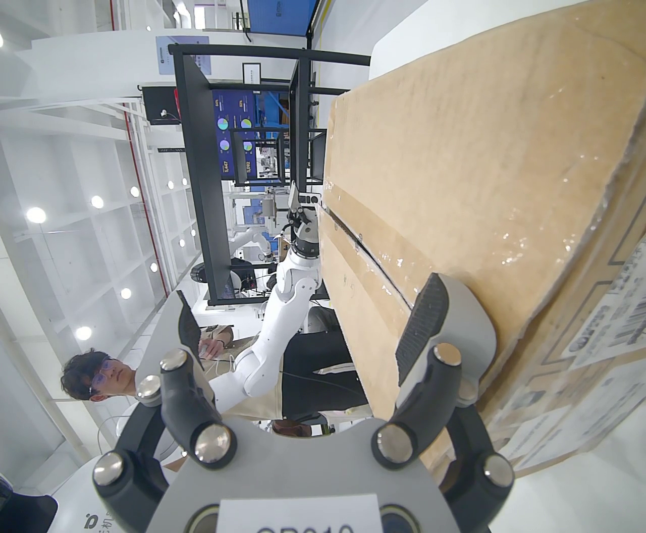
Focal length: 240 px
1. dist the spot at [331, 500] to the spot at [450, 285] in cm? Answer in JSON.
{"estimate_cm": 7.4}
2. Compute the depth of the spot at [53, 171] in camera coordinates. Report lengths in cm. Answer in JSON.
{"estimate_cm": 329.4}
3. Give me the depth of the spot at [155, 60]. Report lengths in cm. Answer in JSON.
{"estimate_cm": 278.6}
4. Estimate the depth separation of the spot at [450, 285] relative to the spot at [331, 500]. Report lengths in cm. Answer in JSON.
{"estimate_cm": 4.2}
